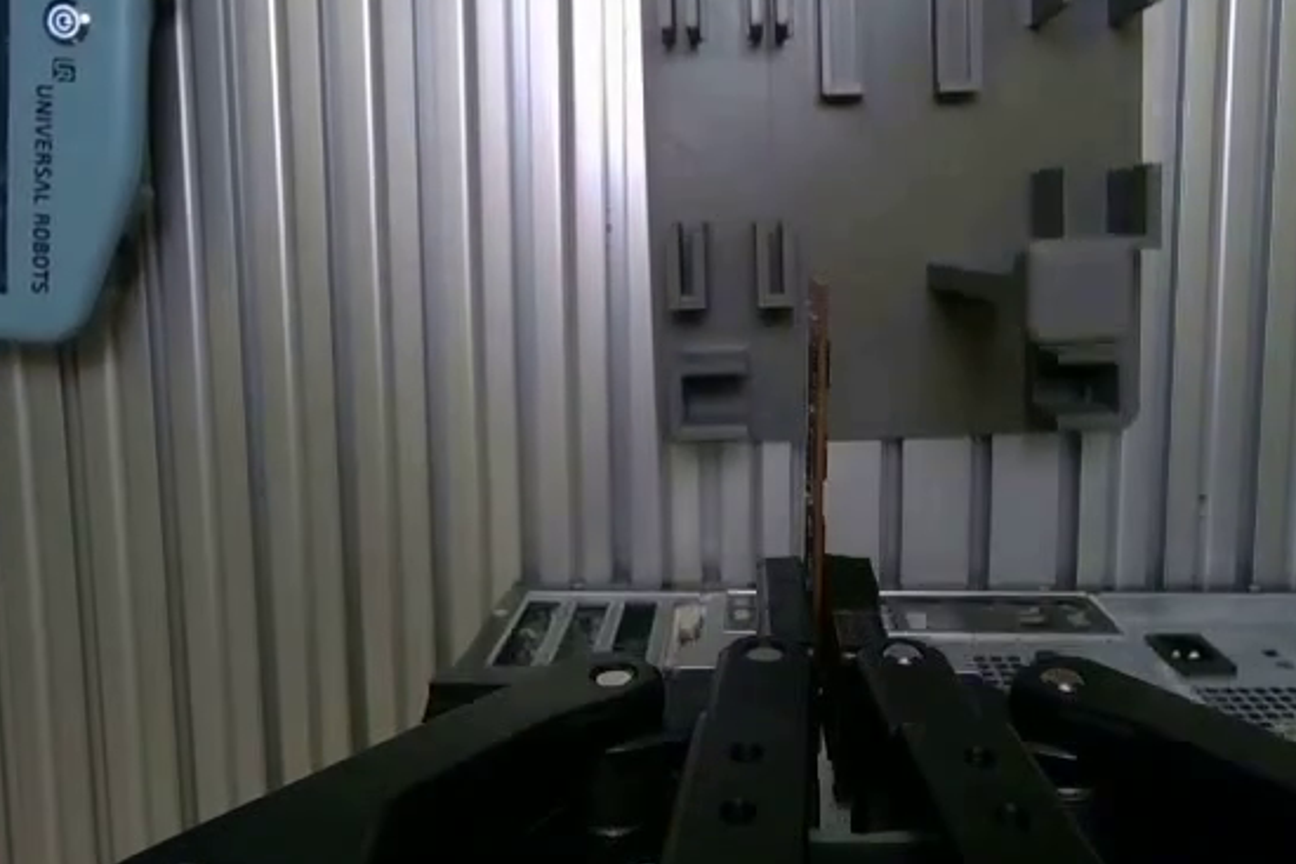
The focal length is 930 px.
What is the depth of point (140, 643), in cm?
41.1
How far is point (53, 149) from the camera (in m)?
0.351
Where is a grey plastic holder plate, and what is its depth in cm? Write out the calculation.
Location: (865, 81)
Edges: (649, 183), (1139, 169)
Size in pixels = sqrt((1139 - 649)^2 + (183 - 169)^2) = 490 px
Physical size ≈ 19.6 cm
Depth = focal length * physical size / size in pixels = 930 * 19.6 / 490 = 37.2 cm
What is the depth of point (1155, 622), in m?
0.398
